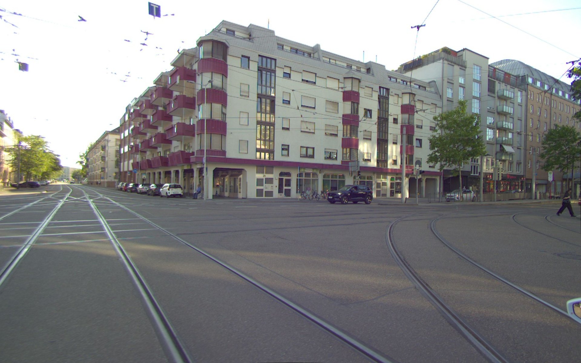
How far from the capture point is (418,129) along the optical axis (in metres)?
44.6

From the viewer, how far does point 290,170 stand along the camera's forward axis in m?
33.2

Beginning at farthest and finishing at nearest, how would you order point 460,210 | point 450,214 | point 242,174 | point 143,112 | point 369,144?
1. point 143,112
2. point 369,144
3. point 242,174
4. point 460,210
5. point 450,214

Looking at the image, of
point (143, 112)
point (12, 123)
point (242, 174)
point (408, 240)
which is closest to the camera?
point (408, 240)

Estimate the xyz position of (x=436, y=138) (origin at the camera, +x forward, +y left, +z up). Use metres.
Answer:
(28.90, -13.93, 4.19)

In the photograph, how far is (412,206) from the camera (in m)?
21.0

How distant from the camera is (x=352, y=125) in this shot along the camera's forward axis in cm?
3880

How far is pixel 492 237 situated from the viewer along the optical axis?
29.0 feet

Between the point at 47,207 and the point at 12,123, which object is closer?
the point at 47,207

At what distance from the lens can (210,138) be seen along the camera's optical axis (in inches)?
1097

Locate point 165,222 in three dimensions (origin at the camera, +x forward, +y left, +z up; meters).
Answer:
(10.65, 4.57, -1.33)

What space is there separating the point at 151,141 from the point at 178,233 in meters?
34.3

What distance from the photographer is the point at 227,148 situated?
29446mm

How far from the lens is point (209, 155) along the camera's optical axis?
2739 centimetres

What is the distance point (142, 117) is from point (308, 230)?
136 feet

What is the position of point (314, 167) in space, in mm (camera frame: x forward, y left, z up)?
(34712, -2585, 1844)

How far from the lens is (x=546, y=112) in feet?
222

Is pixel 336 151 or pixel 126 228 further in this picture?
pixel 336 151

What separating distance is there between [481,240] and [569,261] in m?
2.27

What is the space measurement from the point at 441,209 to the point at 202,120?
21300 millimetres

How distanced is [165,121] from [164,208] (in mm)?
26645

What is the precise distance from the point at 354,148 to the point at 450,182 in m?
26.6

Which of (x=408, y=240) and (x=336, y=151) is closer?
(x=408, y=240)
